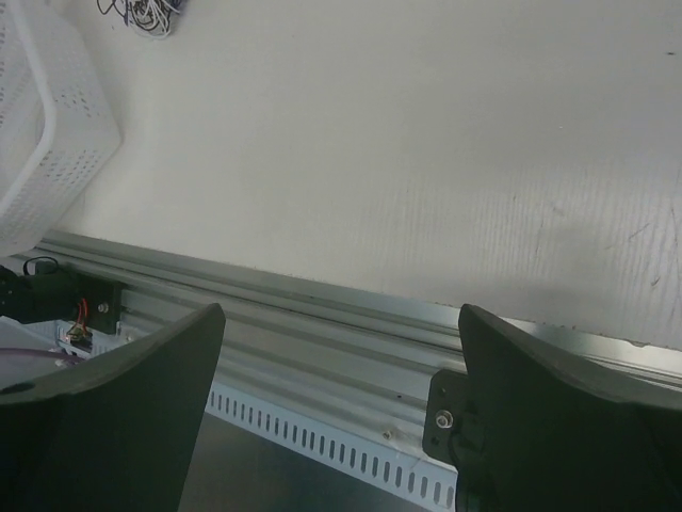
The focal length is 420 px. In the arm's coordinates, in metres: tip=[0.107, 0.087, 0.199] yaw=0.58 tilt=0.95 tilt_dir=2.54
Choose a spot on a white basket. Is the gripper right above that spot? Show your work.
White basket: at (60, 136)
Where the gripper would land: (469, 270)
Gap right in the image ~ -0.397 m
Gap up in the image ~ 0.135 m
Image right, in the arm's axes = (cos(yaw), sin(yaw)) = (cos(0.58), sin(0.58)) = (0.836, 0.548)
Image up, in the arm's axes = (-sin(yaw), cos(yaw)) = (-0.548, 0.836)
Move = gap right * image right + gap up * image up = -0.397 * (0.836, 0.548) + 0.135 * (-0.548, 0.836) = (-0.406, -0.105) m
Target = tip + move = (0.107, 0.087) + (-0.406, -0.105) = (-0.299, -0.018) m
Distance to move = sqrt((-0.406)**2 + (-0.105)**2) = 0.419 m
Lined up (within 0.02 m)? 0.419 >= 0.02, so no
